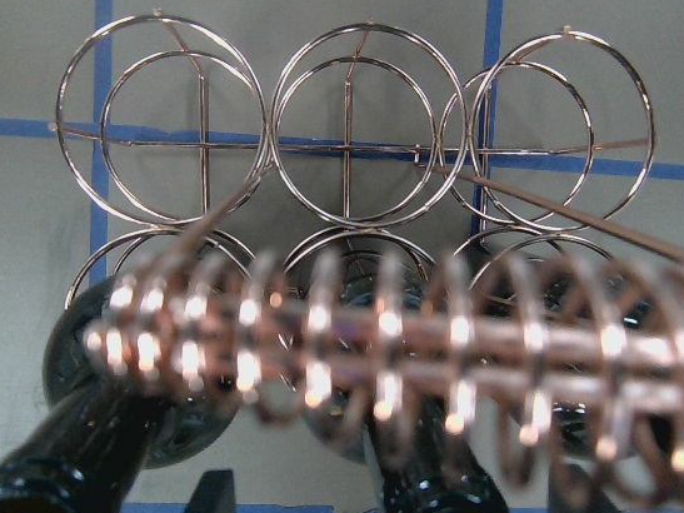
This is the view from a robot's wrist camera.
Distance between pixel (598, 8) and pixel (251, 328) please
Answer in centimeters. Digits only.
34
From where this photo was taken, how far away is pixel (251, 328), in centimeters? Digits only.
12
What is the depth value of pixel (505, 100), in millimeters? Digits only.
361
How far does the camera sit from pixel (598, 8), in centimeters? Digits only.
36
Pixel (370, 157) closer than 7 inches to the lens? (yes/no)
No.
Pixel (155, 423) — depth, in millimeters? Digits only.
150
